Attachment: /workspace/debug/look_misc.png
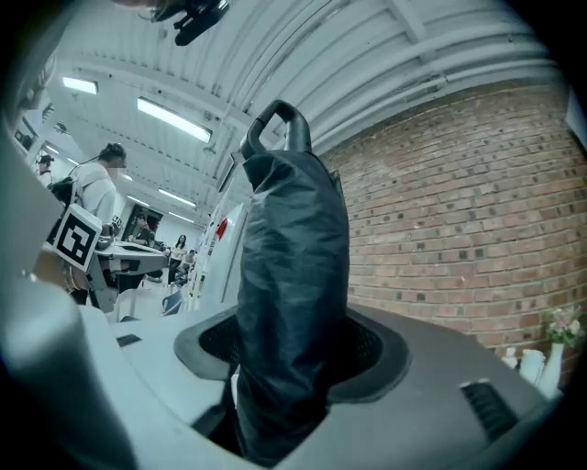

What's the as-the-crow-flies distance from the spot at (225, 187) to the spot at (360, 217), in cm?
288

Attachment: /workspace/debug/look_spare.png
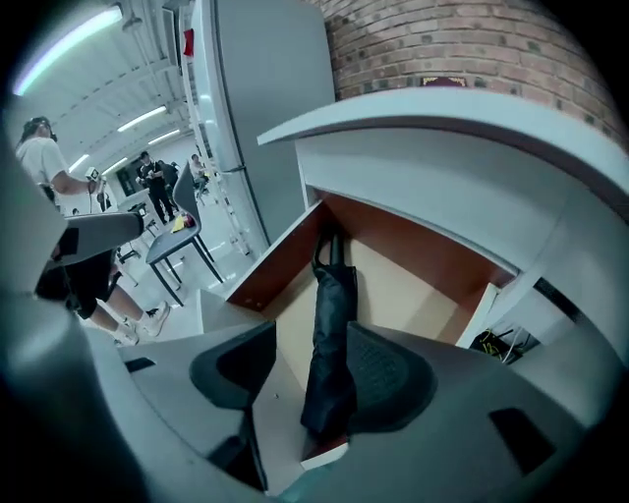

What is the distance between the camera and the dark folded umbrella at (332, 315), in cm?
20

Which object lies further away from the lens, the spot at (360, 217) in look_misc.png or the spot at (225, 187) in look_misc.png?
spot at (225, 187) in look_misc.png

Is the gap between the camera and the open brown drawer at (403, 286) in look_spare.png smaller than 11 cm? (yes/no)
No

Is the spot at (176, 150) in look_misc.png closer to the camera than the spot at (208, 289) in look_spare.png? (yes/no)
No

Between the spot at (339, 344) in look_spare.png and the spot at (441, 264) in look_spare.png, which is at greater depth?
spot at (339, 344) in look_spare.png

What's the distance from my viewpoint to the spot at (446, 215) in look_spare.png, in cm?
10

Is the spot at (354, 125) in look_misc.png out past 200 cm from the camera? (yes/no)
No

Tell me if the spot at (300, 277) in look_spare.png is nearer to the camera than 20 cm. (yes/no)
No

